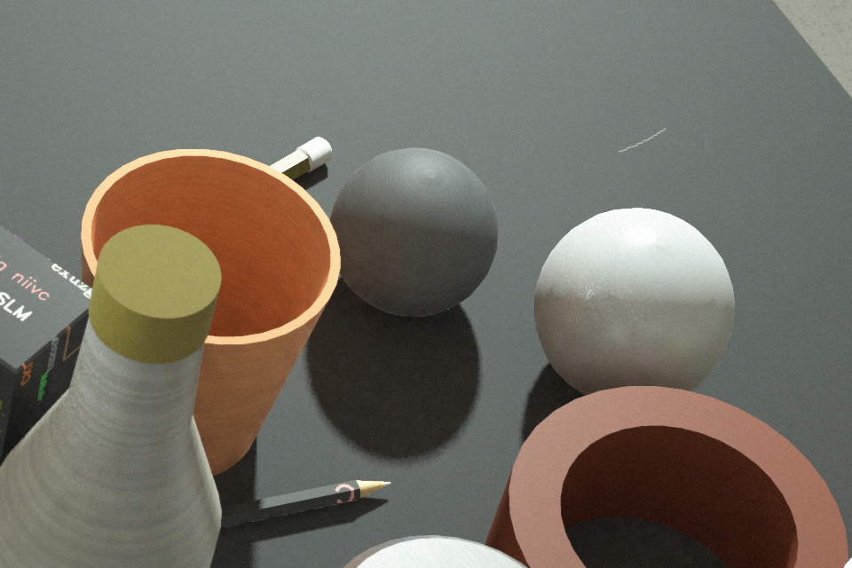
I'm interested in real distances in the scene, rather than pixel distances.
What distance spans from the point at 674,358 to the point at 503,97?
0.17 m

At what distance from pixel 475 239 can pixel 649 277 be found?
0.200 ft

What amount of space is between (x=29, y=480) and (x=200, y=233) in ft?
0.73

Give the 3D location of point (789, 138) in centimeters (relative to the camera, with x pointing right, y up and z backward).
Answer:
(13.4, 5.4, -119.9)

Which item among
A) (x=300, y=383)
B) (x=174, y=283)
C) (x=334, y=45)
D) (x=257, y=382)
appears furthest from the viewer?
(x=334, y=45)

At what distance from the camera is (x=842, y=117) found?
1213mm

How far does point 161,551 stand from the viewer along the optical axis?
2.711 ft

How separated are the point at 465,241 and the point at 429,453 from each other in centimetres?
7.1

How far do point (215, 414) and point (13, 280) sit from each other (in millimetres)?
155

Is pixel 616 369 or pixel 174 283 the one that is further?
pixel 616 369

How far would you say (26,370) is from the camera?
2.766 feet

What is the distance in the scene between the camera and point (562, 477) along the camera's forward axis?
1005 millimetres

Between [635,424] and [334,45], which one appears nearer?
[635,424]

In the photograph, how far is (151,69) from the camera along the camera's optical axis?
1.15m

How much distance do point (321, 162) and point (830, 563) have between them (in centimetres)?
24.4

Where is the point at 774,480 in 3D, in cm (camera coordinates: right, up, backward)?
(11.0, -6.2, -102.2)

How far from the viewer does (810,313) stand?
3.746ft

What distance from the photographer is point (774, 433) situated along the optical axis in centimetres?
103.5

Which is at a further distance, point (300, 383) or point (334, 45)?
point (334, 45)

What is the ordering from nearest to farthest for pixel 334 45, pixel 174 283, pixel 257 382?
pixel 174 283 < pixel 257 382 < pixel 334 45

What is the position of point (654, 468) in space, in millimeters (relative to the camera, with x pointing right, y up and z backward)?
(74, -59, -1043)

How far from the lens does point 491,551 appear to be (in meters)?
0.90

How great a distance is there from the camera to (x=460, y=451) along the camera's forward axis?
1066 millimetres
